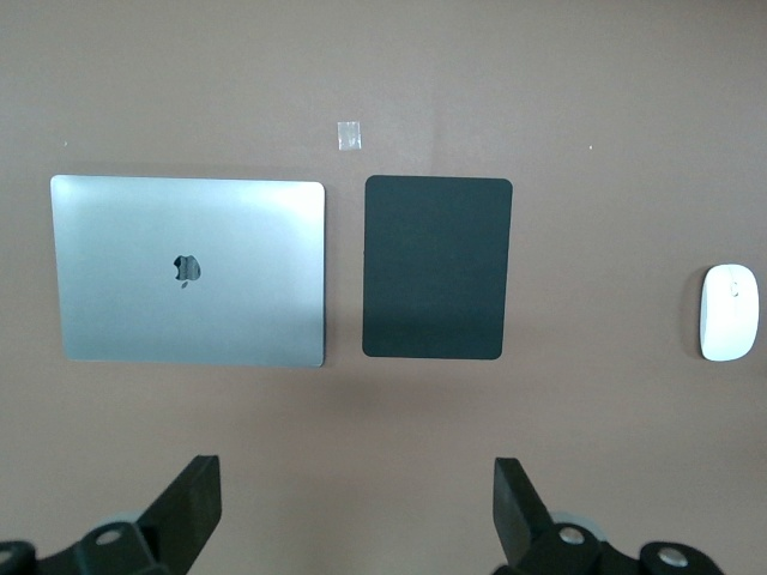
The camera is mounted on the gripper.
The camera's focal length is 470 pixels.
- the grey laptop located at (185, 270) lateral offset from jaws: left by 8.6 inches
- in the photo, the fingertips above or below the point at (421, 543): above
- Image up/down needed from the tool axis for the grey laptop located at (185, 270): up
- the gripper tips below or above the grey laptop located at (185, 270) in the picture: below
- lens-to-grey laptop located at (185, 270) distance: 20.6 inches
